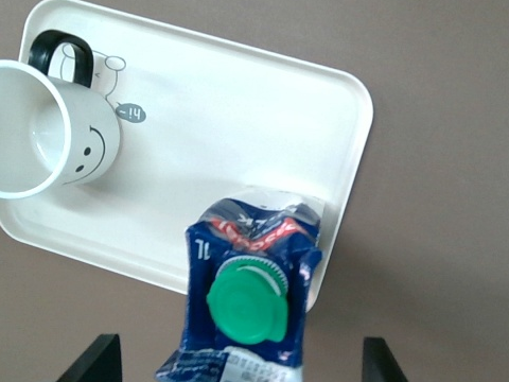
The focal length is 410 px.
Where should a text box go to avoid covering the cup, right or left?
right
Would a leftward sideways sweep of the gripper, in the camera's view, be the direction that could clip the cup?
yes
